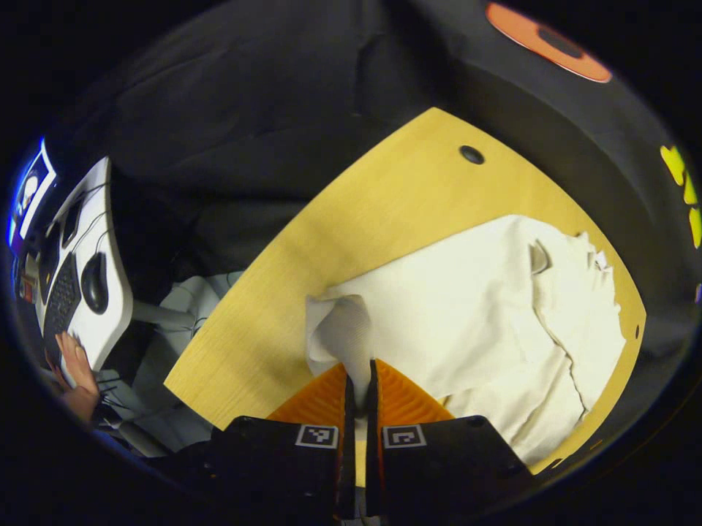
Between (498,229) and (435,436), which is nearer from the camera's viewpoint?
(435,436)

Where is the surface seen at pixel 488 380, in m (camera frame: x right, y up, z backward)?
(0.156, -0.154, -0.203)

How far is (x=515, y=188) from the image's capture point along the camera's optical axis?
333mm

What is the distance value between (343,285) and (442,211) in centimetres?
18.0

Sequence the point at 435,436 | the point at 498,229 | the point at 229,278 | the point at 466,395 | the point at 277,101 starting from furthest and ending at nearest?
1. the point at 229,278
2. the point at 277,101
3. the point at 498,229
4. the point at 466,395
5. the point at 435,436

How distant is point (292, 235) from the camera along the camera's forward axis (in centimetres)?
27.6

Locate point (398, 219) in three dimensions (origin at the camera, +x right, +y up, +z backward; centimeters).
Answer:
(6.1, 6.4, -29.1)

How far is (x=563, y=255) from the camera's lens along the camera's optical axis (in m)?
0.28

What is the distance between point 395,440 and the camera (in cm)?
5.4

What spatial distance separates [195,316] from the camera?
986 millimetres

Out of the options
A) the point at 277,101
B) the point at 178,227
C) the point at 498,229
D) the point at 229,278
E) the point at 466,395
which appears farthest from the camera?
the point at 229,278

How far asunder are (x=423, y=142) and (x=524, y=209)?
8.93 inches

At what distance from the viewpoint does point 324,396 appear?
94 millimetres

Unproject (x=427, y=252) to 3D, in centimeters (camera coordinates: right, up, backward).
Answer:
(9.1, 1.5, -26.7)

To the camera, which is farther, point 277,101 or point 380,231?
point 277,101

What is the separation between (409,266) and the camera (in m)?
0.26

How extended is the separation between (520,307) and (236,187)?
2.857 feet

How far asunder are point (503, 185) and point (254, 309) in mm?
446

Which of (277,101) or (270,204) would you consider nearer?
(277,101)

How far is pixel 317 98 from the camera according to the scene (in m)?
0.47

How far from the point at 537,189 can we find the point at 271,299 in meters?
0.52

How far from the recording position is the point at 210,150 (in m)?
0.52

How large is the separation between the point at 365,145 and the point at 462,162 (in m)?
0.47
